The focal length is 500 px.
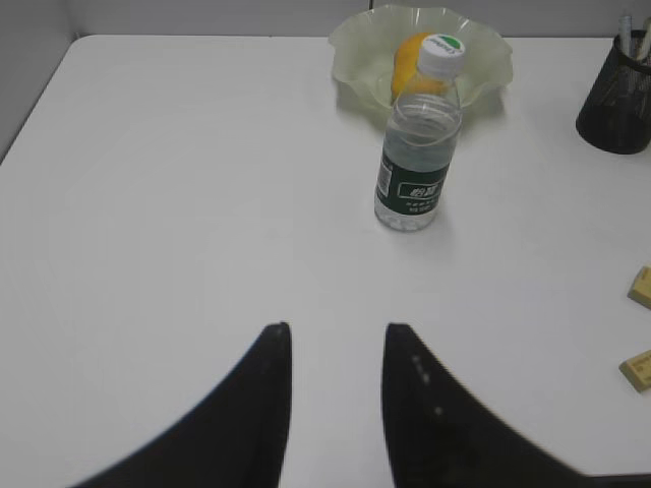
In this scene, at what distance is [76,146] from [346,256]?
0.31 m

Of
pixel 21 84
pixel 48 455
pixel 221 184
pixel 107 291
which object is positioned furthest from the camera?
pixel 21 84

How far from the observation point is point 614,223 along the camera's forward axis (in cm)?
47.1

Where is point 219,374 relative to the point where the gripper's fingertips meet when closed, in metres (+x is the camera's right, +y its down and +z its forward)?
(-0.079, 0.071, 0.239)

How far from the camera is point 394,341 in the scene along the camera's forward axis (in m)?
0.11

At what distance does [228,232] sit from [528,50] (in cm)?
49.5

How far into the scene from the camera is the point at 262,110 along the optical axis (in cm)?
57.4

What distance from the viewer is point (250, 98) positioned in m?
0.59

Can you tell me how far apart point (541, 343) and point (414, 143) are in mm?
180

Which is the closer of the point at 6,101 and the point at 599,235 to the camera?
the point at 599,235

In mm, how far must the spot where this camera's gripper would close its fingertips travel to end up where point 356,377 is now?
252

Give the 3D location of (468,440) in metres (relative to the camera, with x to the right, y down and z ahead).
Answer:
(0.020, 0.031, 0.072)

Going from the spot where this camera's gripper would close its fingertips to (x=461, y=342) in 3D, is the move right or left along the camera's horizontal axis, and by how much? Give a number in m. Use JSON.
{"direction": "right", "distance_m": 0.100}

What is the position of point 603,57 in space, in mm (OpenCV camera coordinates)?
(371, -225, 674)

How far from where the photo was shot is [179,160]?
1.676 ft

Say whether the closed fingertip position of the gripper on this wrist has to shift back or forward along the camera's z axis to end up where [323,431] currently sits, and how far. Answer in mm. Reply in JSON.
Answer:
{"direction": "forward", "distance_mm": 215}

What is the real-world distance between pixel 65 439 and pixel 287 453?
0.14 metres

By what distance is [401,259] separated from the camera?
43.4 centimetres

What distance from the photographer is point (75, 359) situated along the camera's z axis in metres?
0.36

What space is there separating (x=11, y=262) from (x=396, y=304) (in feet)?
1.05

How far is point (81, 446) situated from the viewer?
0.32 metres

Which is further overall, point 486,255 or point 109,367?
point 486,255

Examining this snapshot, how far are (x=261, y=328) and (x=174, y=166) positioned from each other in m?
0.21

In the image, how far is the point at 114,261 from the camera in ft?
1.39

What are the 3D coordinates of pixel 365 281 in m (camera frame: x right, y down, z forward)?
(0.033, 0.046, 0.417)

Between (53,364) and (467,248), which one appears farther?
(467,248)

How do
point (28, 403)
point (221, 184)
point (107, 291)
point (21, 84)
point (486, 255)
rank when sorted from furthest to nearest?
point (21, 84) → point (221, 184) → point (486, 255) → point (107, 291) → point (28, 403)
